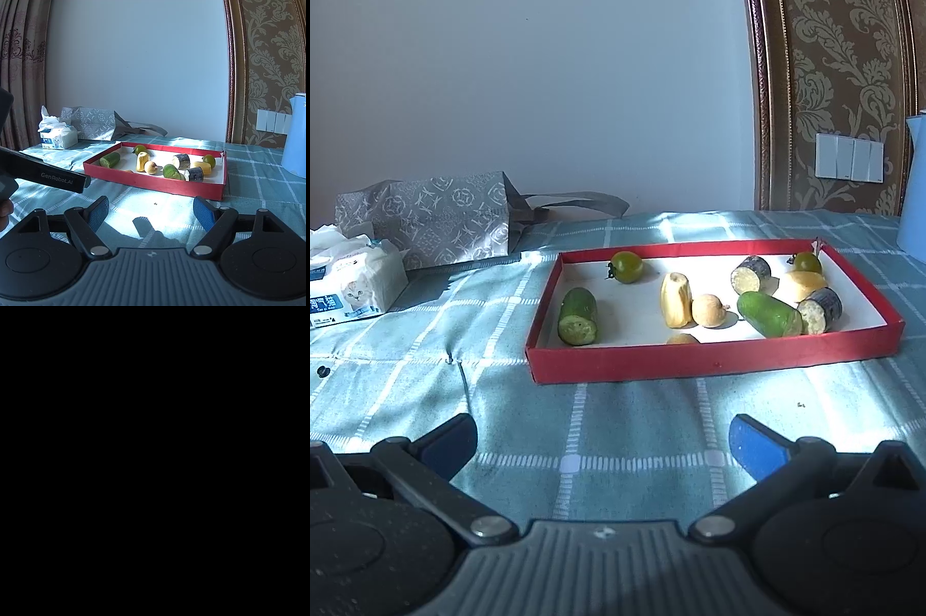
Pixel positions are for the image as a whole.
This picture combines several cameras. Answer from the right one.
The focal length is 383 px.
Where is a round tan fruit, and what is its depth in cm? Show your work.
Location: (708, 311)
Edges: (691, 311), (725, 311)
Size in the image = 725 - 691 = 34 px
True size ≈ 3.0 cm
Depth = focal length × true size / size in the image = 383 × 3.0 / 34 = 33.8 cm
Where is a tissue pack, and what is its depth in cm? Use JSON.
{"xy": [349, 288], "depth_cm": 38.6}
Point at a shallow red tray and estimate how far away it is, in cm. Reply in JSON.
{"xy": [713, 360], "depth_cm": 26.7}
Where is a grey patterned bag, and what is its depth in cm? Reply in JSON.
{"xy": [431, 224], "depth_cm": 48.9}
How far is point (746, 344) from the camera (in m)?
0.258
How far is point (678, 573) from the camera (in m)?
0.050
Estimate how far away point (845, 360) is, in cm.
26.6
